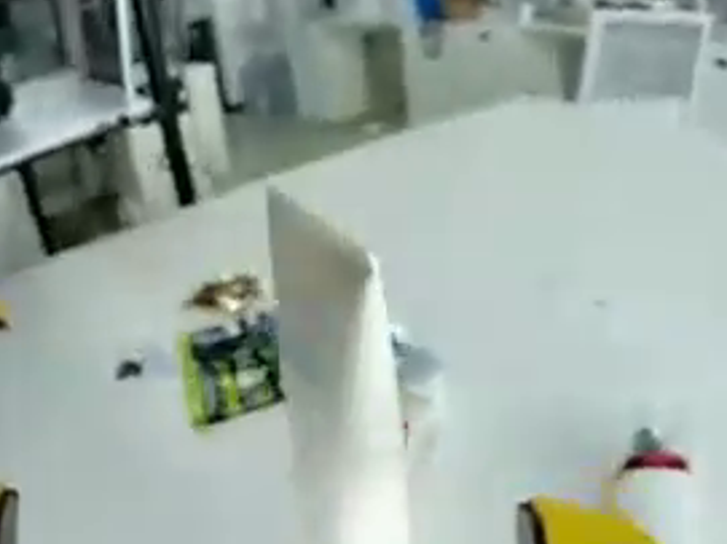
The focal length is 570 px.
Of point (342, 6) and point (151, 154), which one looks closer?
point (151, 154)

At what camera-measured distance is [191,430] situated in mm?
331

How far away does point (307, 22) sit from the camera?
357.5 cm

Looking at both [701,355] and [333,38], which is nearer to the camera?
[701,355]

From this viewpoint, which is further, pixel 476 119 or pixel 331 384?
pixel 476 119

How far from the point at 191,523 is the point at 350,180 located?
1.696 feet

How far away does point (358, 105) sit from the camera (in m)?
3.83

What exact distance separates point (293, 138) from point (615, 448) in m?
3.70

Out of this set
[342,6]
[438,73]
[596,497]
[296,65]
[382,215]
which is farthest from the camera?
[296,65]

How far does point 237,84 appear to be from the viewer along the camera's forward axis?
4.41 meters

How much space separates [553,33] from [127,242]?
2325 mm

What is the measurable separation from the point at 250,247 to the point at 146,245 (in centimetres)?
13.2

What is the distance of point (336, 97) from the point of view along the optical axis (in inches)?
147.79

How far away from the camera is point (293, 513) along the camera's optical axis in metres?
0.27

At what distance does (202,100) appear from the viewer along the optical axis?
6.592ft

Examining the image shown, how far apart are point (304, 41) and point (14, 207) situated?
259.4cm

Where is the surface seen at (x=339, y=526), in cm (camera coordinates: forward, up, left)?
(16.7, -8.0, 0.5)

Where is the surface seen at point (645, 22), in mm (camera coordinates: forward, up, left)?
(1381, 688, -837)

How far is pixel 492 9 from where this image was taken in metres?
2.83

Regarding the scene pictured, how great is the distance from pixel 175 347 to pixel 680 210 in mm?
516

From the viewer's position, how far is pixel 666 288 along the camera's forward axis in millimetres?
419

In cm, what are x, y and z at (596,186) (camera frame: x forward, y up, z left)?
(62.3, 9.6, -27.6)

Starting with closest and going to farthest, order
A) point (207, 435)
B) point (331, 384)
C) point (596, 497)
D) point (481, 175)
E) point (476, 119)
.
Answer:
point (331, 384) < point (596, 497) < point (207, 435) < point (481, 175) < point (476, 119)
